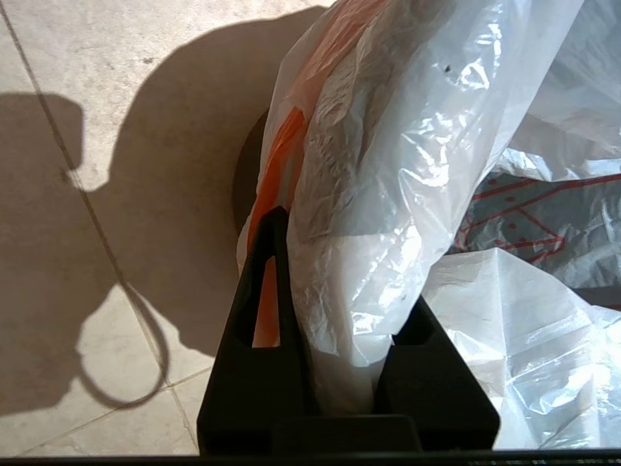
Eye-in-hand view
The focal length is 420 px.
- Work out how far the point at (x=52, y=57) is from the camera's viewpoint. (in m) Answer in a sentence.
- From the viewpoint of this photo, the point at (x=52, y=57) is 0.266 m away.
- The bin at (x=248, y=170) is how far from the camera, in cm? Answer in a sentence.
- The camera is separated from the bin at (x=248, y=170) by 34.1 cm.
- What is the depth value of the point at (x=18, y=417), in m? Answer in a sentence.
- The distance between the lens and the point at (x=18, y=417) is 0.301 m.
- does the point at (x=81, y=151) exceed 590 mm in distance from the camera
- no
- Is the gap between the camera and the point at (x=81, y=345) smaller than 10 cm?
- no
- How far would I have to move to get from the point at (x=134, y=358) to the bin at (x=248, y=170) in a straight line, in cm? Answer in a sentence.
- Measured in 3D, the distance from the point at (x=134, y=358) to the bin at (x=248, y=170) is 17.8 cm.
